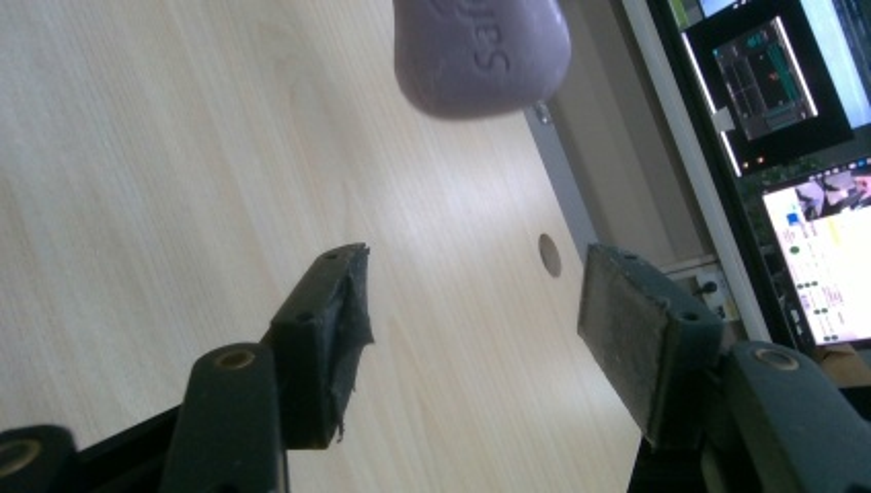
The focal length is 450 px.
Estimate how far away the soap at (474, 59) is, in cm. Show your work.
Actual size ≈ 4.8 cm
Edges: (395, 59), (570, 59)
Size in pixels = 570 − 395 = 175 px
Depth = focal length × actual size / size in pixels = 450 × 4.8 / 175 = 12.3 cm
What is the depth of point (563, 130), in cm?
193.2
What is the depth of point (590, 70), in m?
1.840
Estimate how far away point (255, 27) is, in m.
0.255
